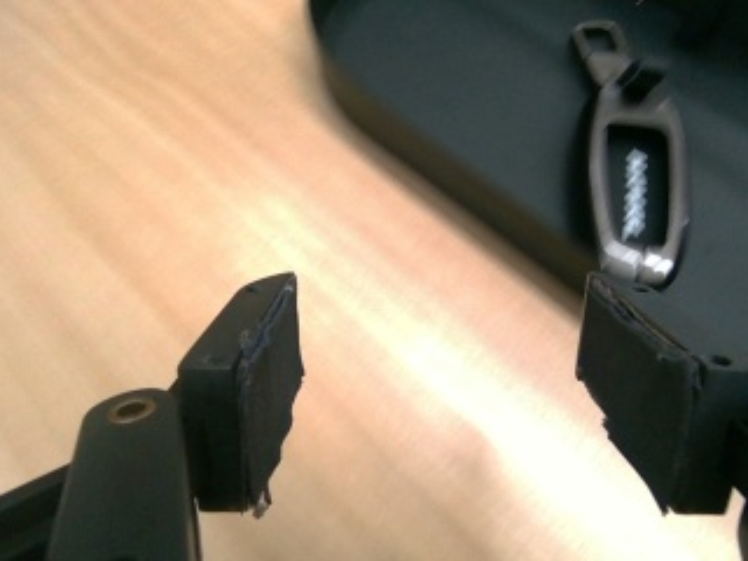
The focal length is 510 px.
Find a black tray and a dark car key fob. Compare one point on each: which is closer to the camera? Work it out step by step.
Black tray: pixel (456, 78), depth ≈ 23.5 cm
Dark car key fob: pixel (636, 129), depth ≈ 20.2 cm
Comparison: 20.2 < 23.5
Answer: dark car key fob
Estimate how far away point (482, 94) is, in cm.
23.0
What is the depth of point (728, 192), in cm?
20.5
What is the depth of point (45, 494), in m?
0.060
